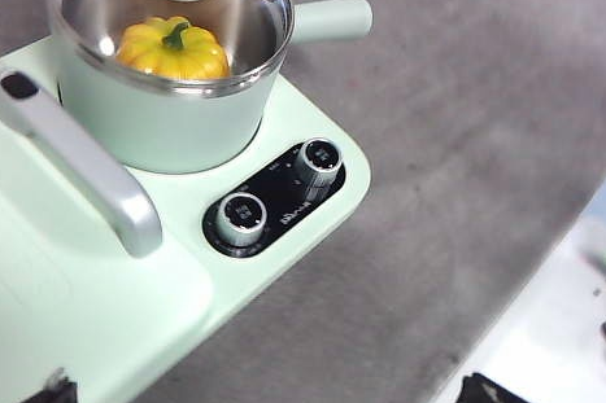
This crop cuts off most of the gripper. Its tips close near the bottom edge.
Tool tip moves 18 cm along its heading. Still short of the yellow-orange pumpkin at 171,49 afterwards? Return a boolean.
true
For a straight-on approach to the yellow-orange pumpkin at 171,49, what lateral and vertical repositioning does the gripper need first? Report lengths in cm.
Translate 7 cm to the left and 6 cm up.
